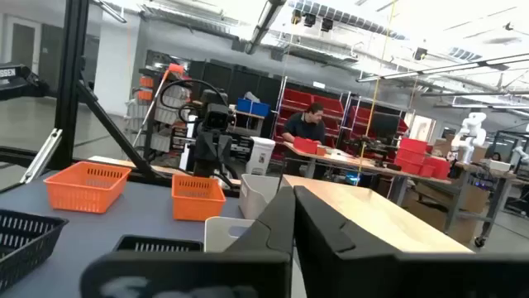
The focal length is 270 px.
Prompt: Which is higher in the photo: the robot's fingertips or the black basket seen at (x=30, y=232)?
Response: the robot's fingertips

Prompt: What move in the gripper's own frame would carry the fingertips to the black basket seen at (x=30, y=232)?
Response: left: 342 mm, then down: 182 mm, then forward: 210 mm

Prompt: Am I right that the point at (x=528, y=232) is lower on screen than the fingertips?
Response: yes

